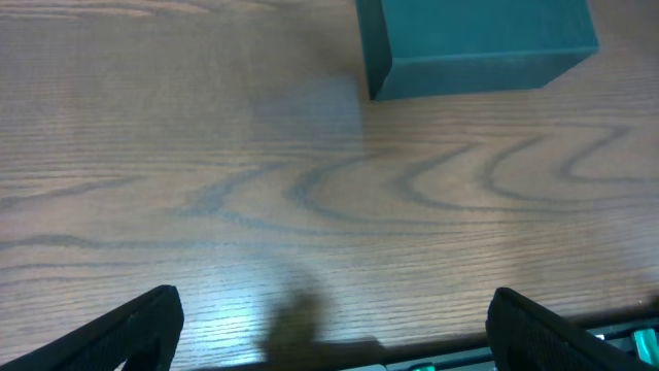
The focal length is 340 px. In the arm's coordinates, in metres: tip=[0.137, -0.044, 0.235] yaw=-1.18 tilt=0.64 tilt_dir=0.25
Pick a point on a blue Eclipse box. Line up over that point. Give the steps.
Blue Eclipse box: at (449, 46)
Going straight down, the gripper lands at: (305, 261)
Gap right in the picture ≈ 0.120 m
Gap up in the picture ≈ 0.189 m
Picture right, in the arm's axes = (cos(yaw), sin(yaw)) = (cos(-1.18), sin(-1.18)) = (0.381, -0.925)
Picture up, in the arm's axes = (-sin(yaw), cos(yaw)) = (0.925, 0.381)
Move = gap right · picture right + gap up · picture up = 0.120 · (0.381, -0.925) + 0.189 · (0.925, 0.381) = (0.221, -0.039) m
New position = tip + move = (0.137, -0.044) + (0.221, -0.039) = (0.358, -0.083) m
Length of the move = √(0.221² + (-0.039)²) = 0.224 m
Lined up to begin with (within 0.02 m)? 0.224 ≥ 0.02, so no
